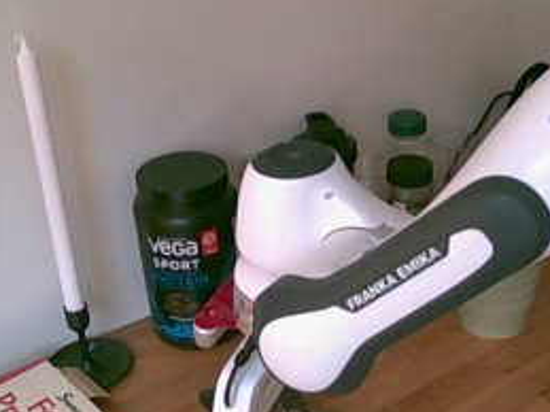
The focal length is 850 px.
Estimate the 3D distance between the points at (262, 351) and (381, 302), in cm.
11.4
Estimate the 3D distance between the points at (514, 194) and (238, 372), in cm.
32.4
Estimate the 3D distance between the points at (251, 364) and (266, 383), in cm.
3.8
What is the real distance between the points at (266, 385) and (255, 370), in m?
0.039
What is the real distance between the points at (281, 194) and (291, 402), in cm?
32.9
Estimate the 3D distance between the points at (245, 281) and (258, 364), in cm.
7.4
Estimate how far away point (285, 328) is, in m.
0.606
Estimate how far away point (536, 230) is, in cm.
50.7
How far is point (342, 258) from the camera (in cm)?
64.2
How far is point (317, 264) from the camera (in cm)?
63.7
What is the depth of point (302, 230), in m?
0.685
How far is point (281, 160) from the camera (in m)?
0.686
